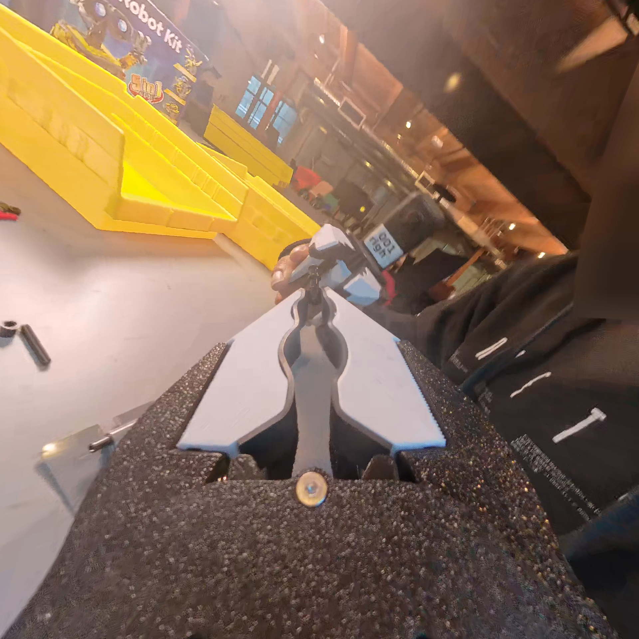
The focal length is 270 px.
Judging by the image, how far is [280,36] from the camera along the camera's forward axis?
3.948 m

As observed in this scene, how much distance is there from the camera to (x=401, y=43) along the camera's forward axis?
120.84 inches

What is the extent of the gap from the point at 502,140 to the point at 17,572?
465.8 centimetres

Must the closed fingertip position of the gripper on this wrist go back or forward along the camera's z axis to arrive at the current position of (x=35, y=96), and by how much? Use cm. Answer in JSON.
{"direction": "forward", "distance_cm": 9.5}

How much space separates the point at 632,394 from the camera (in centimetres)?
18.1

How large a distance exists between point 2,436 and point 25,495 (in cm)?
3.0

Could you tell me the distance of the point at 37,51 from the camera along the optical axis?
343 mm

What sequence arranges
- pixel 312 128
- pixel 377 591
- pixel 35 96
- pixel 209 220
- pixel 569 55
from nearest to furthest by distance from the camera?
pixel 377 591
pixel 35 96
pixel 209 220
pixel 569 55
pixel 312 128

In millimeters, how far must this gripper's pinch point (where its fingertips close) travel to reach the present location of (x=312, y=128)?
5676

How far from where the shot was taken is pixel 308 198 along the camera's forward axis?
2884mm

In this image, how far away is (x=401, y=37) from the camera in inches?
119.22

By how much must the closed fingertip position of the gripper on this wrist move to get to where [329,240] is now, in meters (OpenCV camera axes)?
(0.007, -0.041, 0.034)

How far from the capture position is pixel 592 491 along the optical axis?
0.563 feet

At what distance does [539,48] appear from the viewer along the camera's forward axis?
8.689ft

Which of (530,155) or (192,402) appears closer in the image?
(192,402)

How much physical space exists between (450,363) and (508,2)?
406.1 cm

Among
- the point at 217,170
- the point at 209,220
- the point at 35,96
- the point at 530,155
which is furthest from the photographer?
the point at 530,155

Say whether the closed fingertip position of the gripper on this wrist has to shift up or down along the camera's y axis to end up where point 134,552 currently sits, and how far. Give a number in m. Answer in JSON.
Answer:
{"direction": "down", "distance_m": 0.052}

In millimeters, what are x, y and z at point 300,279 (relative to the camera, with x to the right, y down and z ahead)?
(-17, -37, 242)

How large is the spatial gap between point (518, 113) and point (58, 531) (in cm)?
452.6

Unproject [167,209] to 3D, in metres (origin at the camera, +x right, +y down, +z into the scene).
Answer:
(-0.172, -0.124, 0.304)

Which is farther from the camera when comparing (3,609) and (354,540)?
(3,609)

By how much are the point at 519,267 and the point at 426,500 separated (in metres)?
0.378

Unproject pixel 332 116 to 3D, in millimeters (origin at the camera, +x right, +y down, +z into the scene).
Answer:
(237, -3555, 4706)

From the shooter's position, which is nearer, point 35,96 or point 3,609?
point 3,609

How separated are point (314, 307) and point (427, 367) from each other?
0.077 meters

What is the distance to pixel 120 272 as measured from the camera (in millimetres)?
252
